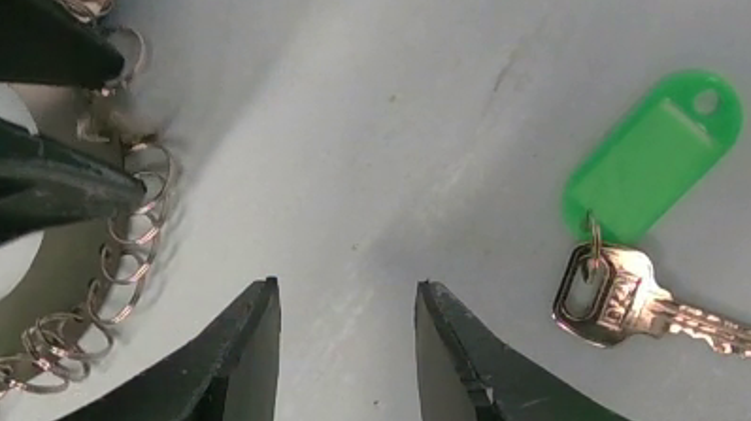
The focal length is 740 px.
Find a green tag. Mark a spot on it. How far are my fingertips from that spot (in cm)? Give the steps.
Where the fingertips would meet: pixel (346, 297), depth ≈ 14.9 cm
Green tag: pixel (685, 125), depth ≈ 17.2 cm
Forward = object depth − fingertip depth = 17.2 − 14.9 = 2.3 cm
Right of the fingertips ≈ 7.9 cm
Down from the fingertips ≈ -3.7 cm
Straight-line distance = √(forward² + right² + down²) = √(2.3² + 7.9² + (-3.7)²) = 9.0 cm
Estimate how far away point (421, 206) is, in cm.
19.4
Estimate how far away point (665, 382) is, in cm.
17.8
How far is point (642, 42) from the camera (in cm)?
17.6
